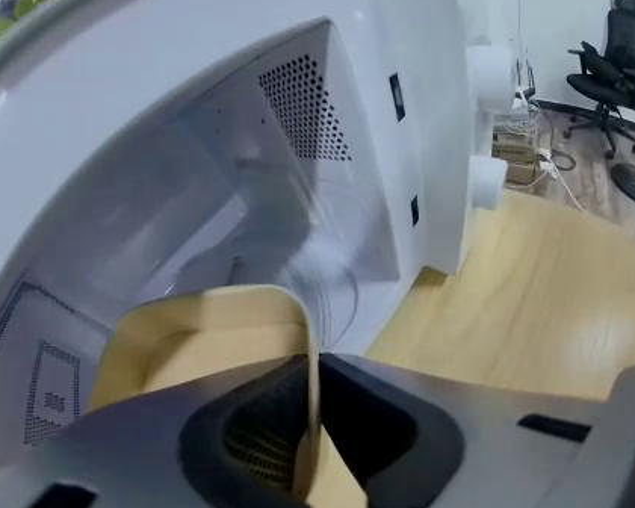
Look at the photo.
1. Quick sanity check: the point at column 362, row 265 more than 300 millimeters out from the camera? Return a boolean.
False
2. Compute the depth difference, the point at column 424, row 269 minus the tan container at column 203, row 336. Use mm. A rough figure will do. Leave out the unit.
83
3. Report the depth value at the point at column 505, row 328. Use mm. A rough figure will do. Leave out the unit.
168
